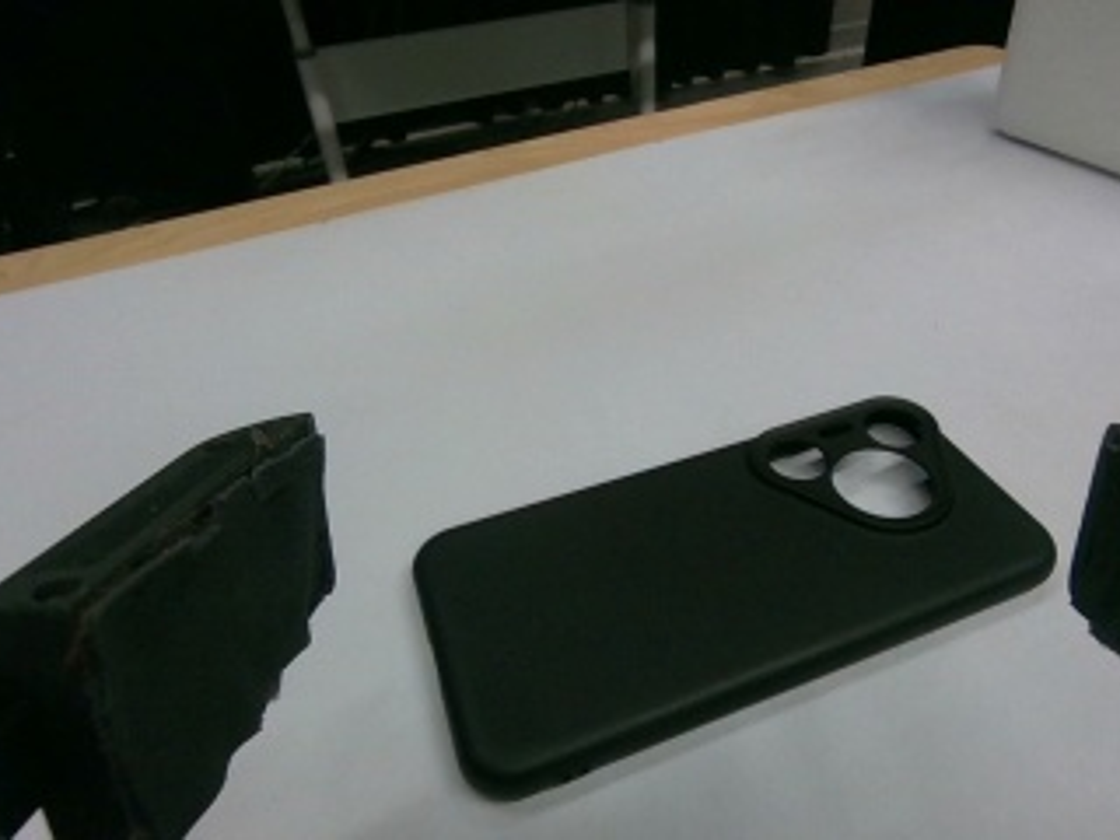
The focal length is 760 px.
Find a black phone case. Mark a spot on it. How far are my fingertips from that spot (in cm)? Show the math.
Where the fingertips would meet: at (695, 471), depth ≈ 11.4 cm
Black phone case: at (659, 596), depth ≈ 19.3 cm
Forward = object depth − fingertip depth = 19.3 − 11.4 = 7.9 cm
Right of the fingertips ≈ -0.2 cm
Down from the fingertips ≈ 3.7 cm
Distance = √(forward² + right² + down²) = √(7.9² + (-0.2)² + 3.7²) = 8.7 cm
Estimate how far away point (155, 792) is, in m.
0.061
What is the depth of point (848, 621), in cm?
18.7
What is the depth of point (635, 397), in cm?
27.2
